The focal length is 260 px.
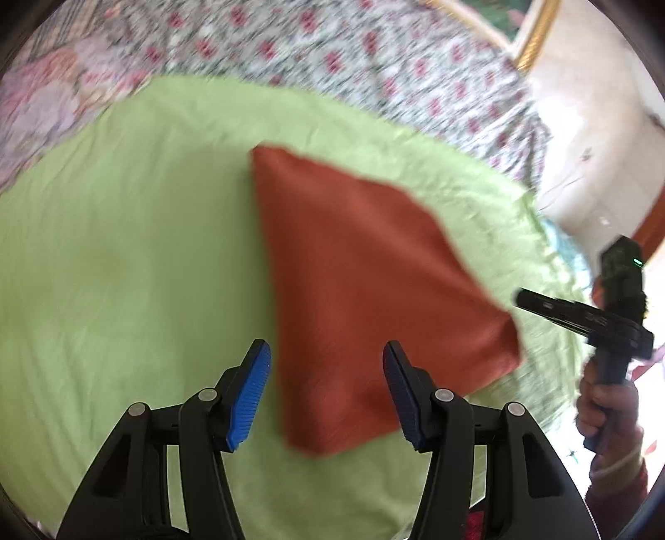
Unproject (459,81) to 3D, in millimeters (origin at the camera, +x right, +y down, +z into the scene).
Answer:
(363, -543, 475)

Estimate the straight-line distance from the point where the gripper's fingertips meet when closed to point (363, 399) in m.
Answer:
0.05

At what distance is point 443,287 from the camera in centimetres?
22.9

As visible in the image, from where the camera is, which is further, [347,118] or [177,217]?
[347,118]

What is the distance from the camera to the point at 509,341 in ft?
0.68

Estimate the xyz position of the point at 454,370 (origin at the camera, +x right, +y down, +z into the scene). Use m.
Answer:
(0.105, 0.076, 0.183)

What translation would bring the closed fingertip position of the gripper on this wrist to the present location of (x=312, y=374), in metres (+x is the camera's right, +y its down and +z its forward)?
(-0.009, 0.023, 0.016)

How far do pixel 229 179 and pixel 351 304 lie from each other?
0.22m

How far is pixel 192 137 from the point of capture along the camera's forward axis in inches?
12.08

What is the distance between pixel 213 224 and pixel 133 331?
5.12 inches

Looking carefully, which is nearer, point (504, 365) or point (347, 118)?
point (504, 365)

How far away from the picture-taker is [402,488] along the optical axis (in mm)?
140

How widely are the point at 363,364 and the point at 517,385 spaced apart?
212mm

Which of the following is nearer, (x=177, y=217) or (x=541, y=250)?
(x=177, y=217)

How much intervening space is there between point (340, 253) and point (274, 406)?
126 millimetres

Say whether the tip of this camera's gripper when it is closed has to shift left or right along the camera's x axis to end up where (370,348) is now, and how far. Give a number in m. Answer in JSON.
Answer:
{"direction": "right", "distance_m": 0.029}

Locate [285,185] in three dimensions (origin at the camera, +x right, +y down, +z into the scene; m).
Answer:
(-0.041, -0.089, 0.233)

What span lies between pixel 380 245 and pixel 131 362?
0.758ft

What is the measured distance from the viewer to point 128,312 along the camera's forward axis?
152 mm

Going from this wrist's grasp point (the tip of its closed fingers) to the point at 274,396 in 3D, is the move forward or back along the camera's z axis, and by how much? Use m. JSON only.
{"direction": "forward", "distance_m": 0.026}

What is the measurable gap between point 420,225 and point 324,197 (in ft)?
0.41

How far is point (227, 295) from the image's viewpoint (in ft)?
0.64

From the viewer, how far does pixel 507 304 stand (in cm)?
29.8

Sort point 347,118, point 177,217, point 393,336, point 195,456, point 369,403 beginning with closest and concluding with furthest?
point 195,456 → point 369,403 → point 393,336 → point 177,217 → point 347,118

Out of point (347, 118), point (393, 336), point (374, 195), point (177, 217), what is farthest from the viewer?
point (347, 118)

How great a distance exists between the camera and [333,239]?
8.41 inches

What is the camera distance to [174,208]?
22.8 cm
